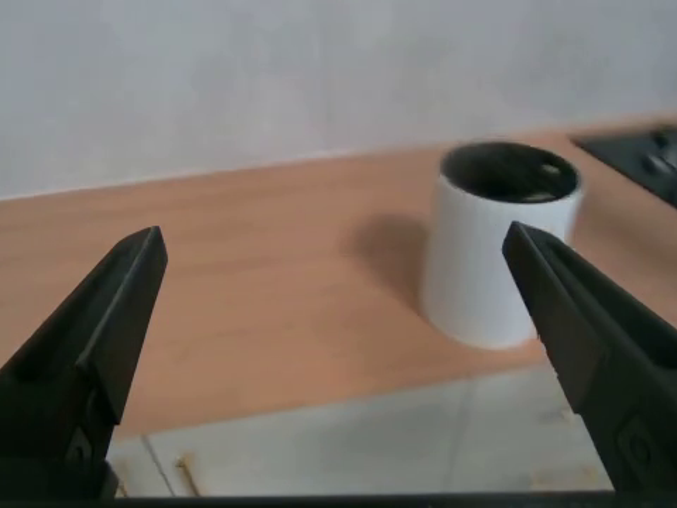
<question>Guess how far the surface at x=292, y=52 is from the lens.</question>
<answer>83.7 centimetres</answer>
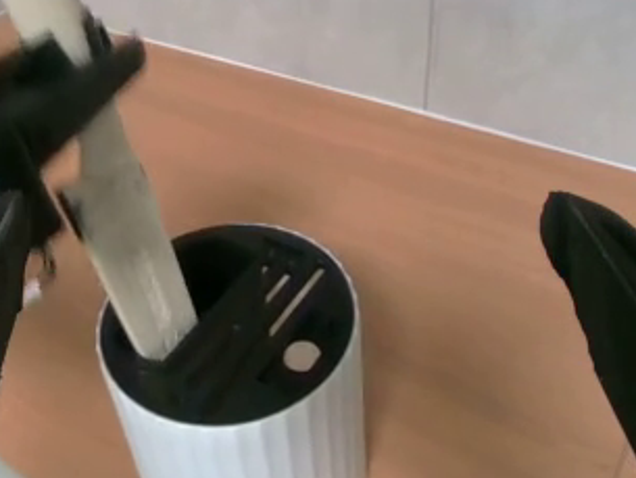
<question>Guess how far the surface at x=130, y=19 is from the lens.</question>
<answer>96.9 centimetres</answer>
